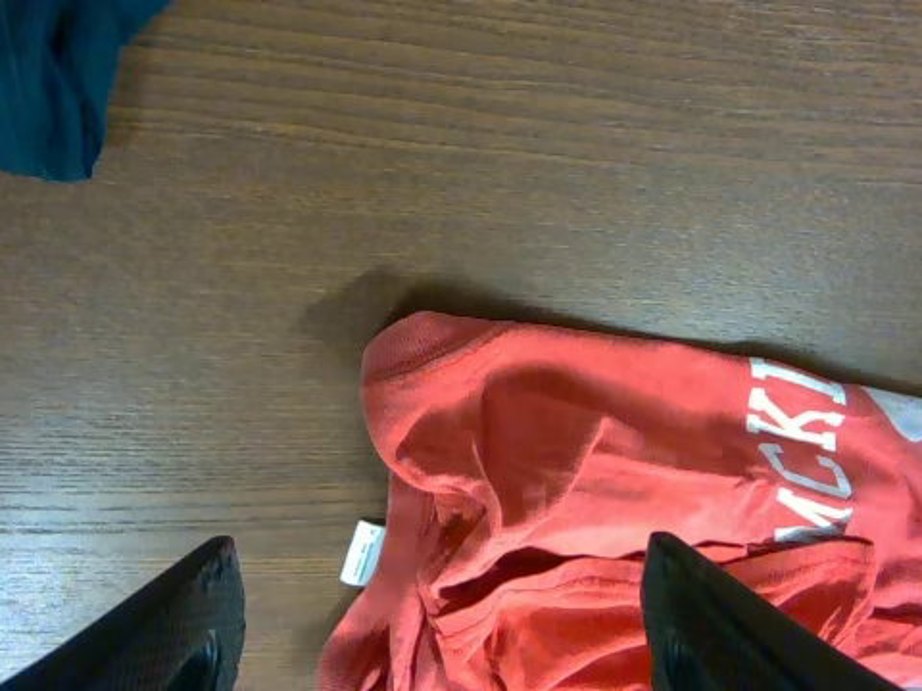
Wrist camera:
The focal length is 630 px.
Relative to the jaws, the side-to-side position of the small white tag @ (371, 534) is 3.4 cm left.
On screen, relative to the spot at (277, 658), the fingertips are higher.
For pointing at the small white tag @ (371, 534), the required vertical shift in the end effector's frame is down.
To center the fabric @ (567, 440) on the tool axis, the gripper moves 4.6 cm right and 6.5 cm down.
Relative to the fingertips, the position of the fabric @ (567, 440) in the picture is higher.
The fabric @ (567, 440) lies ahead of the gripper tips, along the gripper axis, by 12.8 cm.
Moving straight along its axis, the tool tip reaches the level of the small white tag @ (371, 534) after 14.0 cm.
